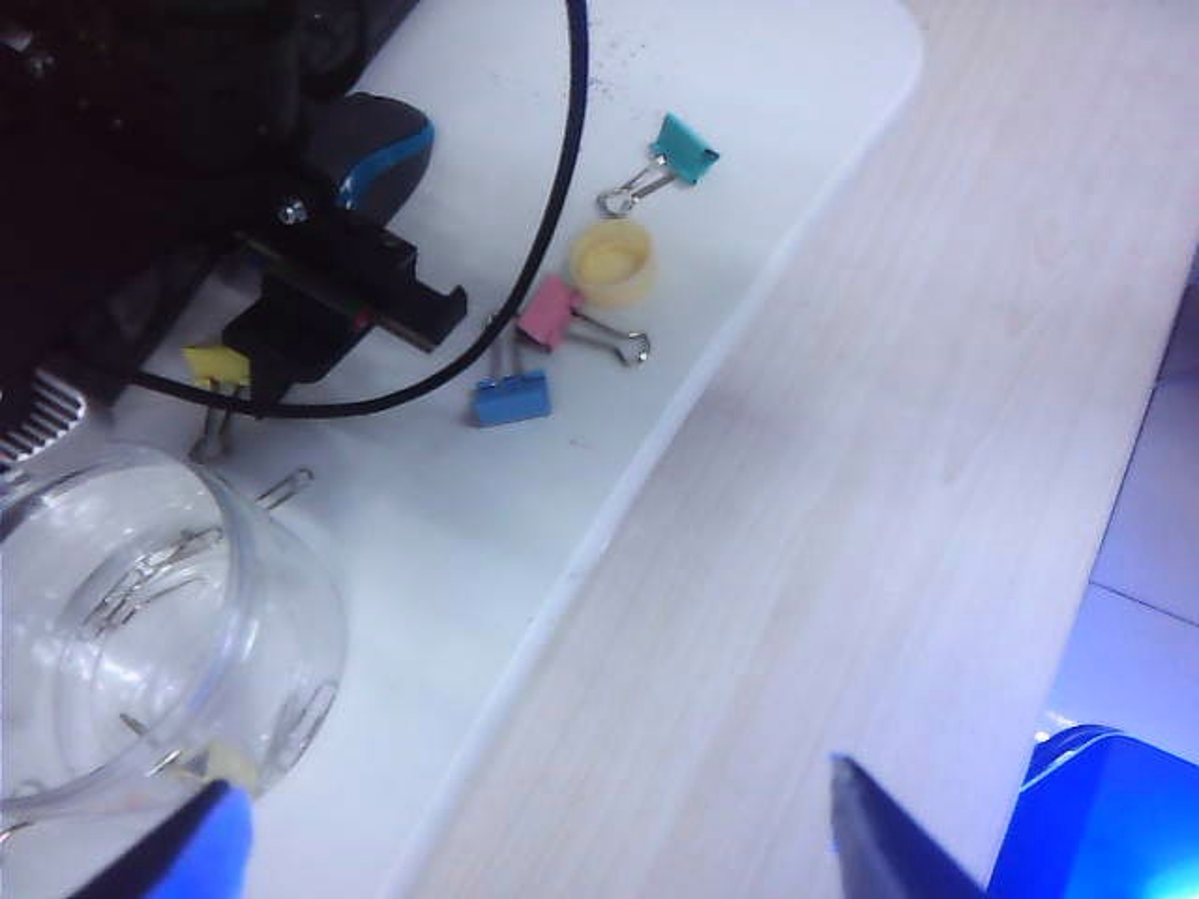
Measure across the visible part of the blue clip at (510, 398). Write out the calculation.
Physical size ≈ 2.7 cm
Edges: (472, 405), (548, 392)
Size in pixels = sqrt((548 - 472)^2 + (405 - 392)^2) = 77 px
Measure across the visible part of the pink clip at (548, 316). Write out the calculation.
Physical size ≈ 2.5 cm
Edges: (532, 340), (568, 287)
Size in pixels = sqrt((568 - 532)^2 + (340 - 287)^2) = 64 px
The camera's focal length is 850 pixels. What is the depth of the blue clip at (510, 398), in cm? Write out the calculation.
Distance from the camera = focal length * physical size / size in pixels = 850 * 2.7 / 77 = 29.8 cm
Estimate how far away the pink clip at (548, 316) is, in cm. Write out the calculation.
Distance from the camera = focal length * physical size / size in pixels = 850 * 2.5 / 64 = 33.2 cm
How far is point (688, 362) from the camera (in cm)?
30.7
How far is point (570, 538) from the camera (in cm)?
28.3
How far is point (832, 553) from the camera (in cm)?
32.8
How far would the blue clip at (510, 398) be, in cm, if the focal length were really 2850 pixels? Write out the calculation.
Distance from the camera = focal length * physical size / size in pixels = 2850 * 2.7 / 77 = 99.9 cm
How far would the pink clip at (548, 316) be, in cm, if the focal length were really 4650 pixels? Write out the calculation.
Distance from the camera = focal length * physical size / size in pixels = 4650 * 2.5 / 64 = 181.6 cm
